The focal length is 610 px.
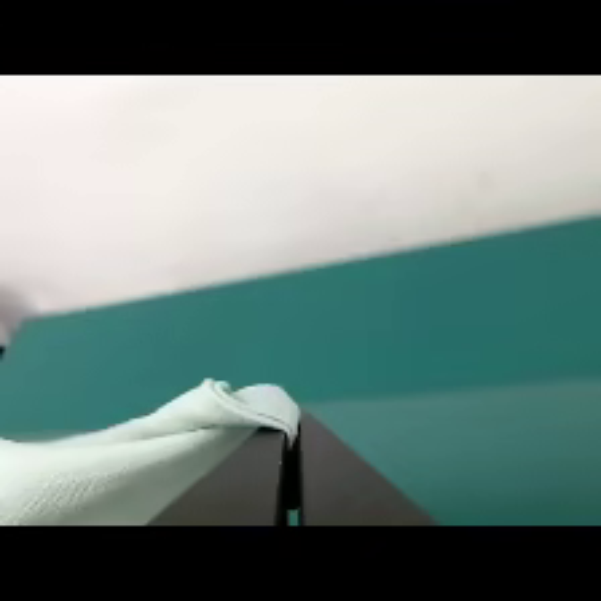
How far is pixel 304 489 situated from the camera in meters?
0.119

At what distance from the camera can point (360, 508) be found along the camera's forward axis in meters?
0.107

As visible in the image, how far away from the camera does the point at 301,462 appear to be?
13.2 centimetres

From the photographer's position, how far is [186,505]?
0.361ft

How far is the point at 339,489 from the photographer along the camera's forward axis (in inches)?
4.54

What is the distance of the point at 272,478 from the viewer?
0.123 m
